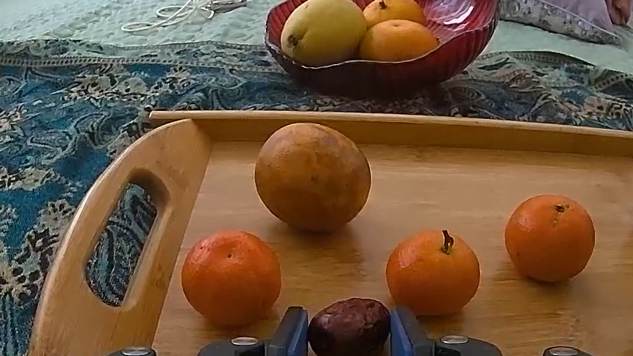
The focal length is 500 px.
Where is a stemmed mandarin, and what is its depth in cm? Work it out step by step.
Position in the image: (432, 270)
Edges: (385, 273), (480, 273)
Apparent size = 480 - 385 = 95 px
True size ≈ 3.6 cm
Depth = focal length × true size / apparent size = 500 × 3.6 / 95 = 18.9 cm
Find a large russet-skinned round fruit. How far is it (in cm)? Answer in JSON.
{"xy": [313, 176], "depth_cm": 20.6}
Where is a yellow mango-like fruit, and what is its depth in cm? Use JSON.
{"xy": [325, 29], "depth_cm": 39.3}
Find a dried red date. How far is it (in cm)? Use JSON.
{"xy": [349, 339], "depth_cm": 15.1}
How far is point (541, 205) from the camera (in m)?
0.20
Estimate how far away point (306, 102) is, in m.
0.39
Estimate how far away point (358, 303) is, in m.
0.16
